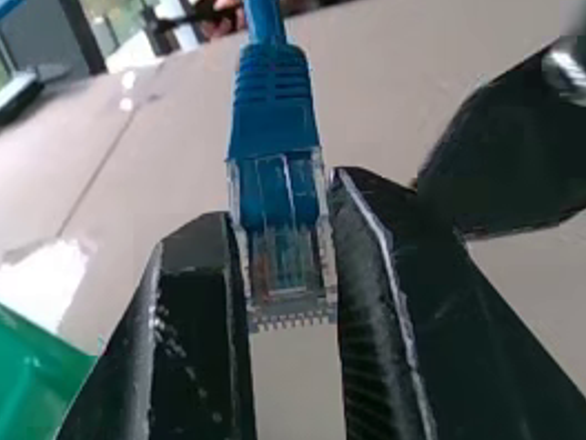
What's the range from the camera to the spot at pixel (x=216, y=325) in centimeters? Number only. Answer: 7.3
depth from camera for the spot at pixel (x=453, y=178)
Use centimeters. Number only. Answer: 13.0
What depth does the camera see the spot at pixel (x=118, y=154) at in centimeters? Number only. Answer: 52.8
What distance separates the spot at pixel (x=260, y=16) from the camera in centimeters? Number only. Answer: 11.9
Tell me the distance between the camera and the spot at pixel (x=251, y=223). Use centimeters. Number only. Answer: 9.6
